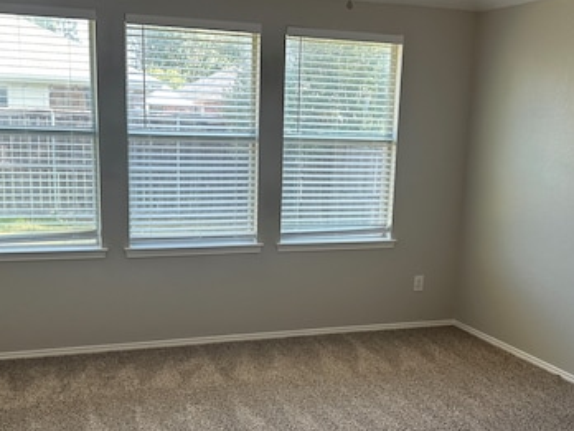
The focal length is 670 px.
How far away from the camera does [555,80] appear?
4.18m

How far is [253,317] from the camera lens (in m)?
4.65

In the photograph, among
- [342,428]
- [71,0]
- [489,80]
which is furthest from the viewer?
[489,80]

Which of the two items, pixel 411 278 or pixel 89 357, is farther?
pixel 411 278

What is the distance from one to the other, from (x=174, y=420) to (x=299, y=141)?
2.11 meters

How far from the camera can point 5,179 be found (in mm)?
4029

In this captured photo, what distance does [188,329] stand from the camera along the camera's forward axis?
451 cm

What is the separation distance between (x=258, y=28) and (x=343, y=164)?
1.07m

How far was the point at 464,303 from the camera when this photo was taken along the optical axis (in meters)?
5.04

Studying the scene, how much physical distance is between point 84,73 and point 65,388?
6.08 feet

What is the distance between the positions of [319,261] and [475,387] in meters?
1.42

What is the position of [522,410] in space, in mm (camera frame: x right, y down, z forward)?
(1263, 1045, 3531)

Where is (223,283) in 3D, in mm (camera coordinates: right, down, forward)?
(-430, 461, 4541)

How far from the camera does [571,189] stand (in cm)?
405

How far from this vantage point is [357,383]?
3.88 metres

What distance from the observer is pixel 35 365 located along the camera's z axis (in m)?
4.03

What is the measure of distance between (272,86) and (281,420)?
2.20 meters

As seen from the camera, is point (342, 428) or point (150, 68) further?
point (150, 68)

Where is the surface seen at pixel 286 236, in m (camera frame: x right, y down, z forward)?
(-0.01, 0.15, 4.69)

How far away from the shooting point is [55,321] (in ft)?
13.8

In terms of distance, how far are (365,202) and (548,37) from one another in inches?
61.6

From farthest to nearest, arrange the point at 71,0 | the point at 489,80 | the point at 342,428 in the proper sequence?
1. the point at 489,80
2. the point at 71,0
3. the point at 342,428
